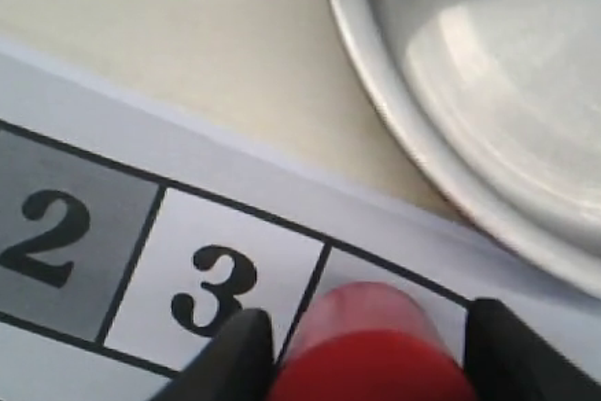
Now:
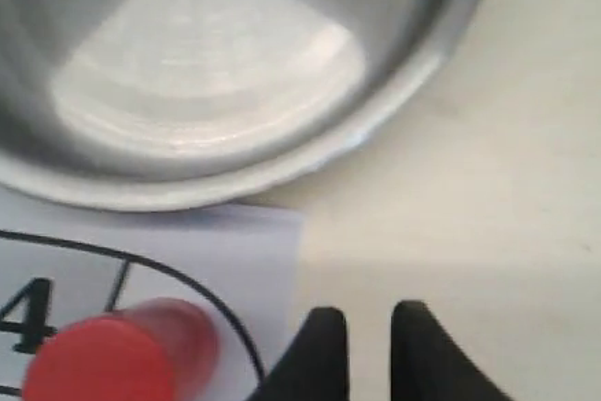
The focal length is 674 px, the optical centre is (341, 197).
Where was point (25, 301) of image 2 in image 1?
hidden
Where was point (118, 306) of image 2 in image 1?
hidden
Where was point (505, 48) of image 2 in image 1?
out of view
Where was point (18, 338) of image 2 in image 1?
hidden
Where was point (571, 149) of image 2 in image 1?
out of view
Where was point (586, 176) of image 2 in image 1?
out of view
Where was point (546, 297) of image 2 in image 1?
out of view
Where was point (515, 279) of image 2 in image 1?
out of view
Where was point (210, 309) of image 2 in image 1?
out of view
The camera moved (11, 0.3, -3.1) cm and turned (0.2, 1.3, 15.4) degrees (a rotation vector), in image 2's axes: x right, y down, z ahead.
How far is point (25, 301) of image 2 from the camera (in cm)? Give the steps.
In image 1: hidden, so can't triangulate
Depth ≈ 20.6 cm
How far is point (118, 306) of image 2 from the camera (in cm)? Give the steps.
In image 1: hidden, so can't triangulate
Depth ≈ 20.6 cm
